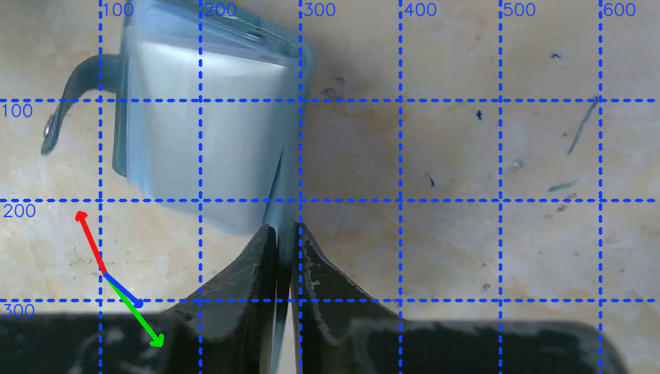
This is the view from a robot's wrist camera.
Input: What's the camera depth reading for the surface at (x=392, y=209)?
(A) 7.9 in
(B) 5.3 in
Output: A
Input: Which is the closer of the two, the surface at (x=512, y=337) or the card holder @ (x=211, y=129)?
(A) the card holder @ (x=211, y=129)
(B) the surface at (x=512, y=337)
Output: B
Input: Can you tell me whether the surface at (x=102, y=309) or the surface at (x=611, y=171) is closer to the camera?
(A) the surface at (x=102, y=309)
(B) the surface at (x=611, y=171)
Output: B
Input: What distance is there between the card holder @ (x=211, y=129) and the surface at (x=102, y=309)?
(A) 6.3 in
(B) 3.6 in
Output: A
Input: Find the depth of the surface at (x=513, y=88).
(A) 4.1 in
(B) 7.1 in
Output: B
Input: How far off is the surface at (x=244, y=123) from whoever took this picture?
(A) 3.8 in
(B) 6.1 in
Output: B
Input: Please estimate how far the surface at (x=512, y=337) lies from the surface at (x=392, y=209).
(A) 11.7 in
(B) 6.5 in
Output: B
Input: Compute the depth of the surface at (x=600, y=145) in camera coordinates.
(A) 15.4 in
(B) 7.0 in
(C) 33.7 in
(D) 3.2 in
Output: B
